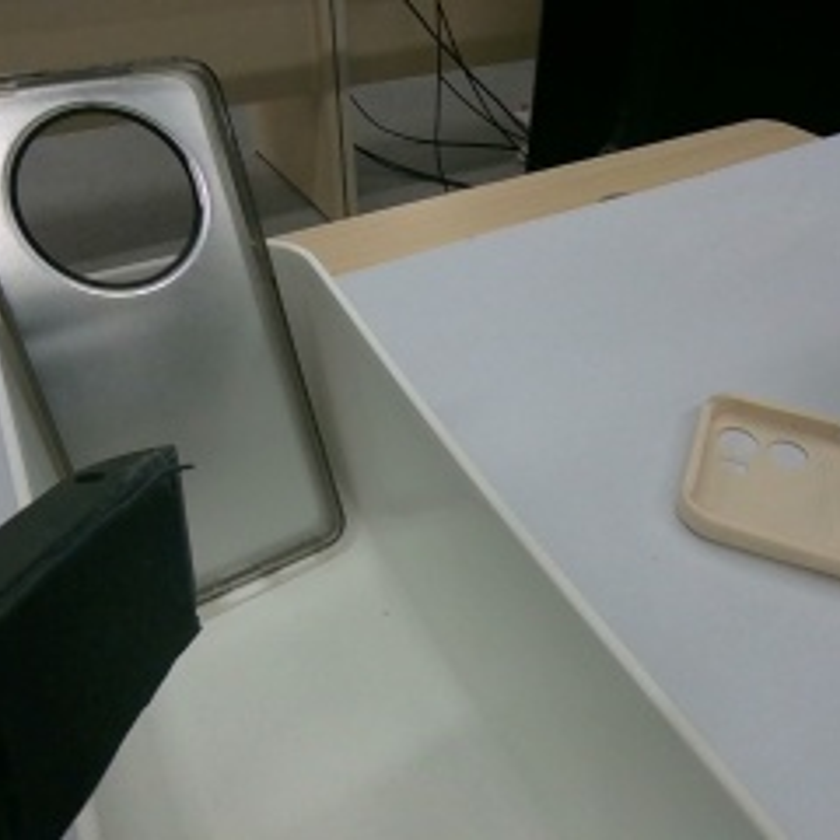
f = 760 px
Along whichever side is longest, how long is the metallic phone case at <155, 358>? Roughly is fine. 16 centimetres
